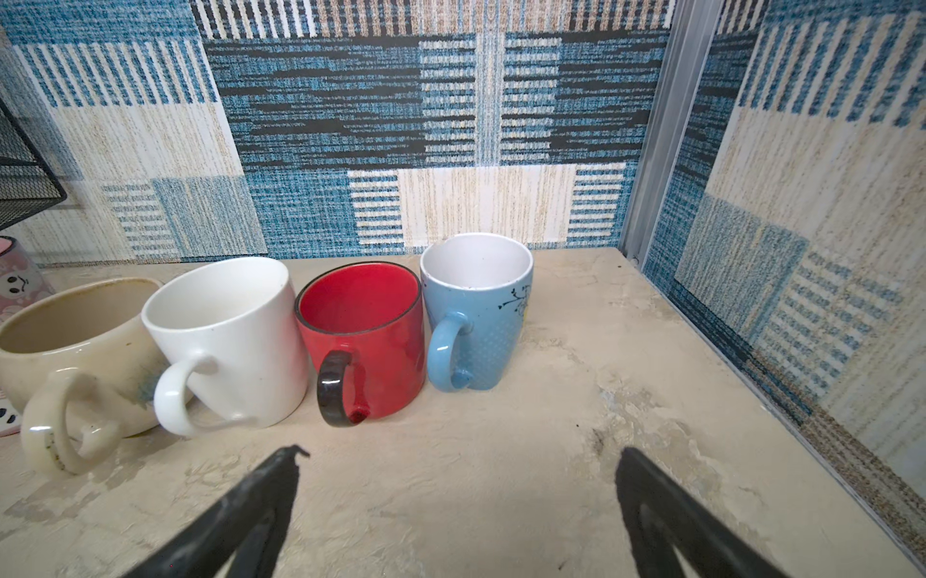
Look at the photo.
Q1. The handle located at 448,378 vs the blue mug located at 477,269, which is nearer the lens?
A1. The handle

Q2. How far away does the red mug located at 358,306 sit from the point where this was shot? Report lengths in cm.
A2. 28.1 cm

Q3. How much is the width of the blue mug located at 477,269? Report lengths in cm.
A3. 6.7 cm

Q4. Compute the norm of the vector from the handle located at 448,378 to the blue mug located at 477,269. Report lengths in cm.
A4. 10.5 cm

